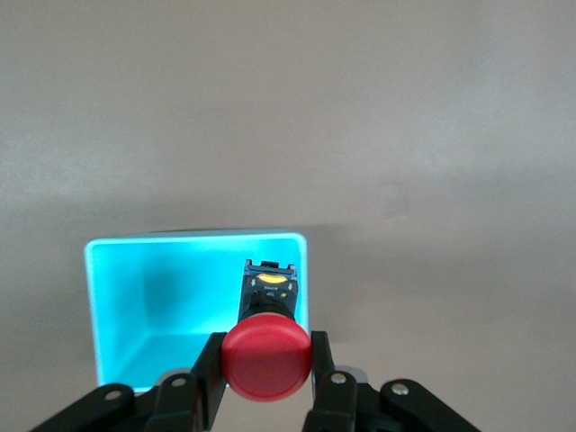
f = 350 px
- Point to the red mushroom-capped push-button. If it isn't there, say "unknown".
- (x=267, y=359)
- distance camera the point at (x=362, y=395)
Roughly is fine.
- Looks like 12 centimeters.
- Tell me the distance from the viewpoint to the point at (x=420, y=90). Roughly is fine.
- 29 centimeters, roughly.
